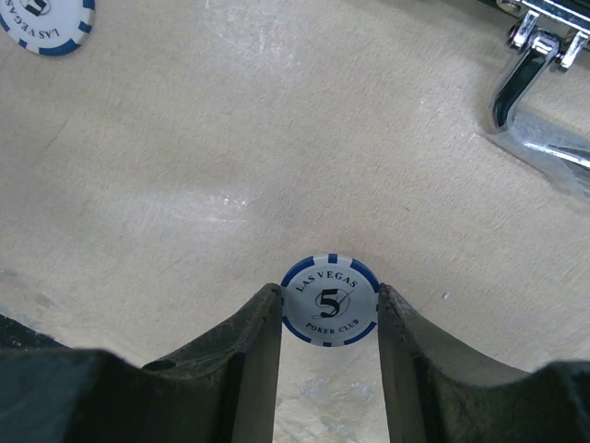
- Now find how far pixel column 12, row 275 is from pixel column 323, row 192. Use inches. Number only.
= 6.1
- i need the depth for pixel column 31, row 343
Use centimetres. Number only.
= 21.3
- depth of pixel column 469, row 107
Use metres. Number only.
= 0.143
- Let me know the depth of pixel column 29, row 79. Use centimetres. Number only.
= 17.4
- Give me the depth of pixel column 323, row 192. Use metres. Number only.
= 0.162
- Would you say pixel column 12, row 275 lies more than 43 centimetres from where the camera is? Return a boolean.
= False
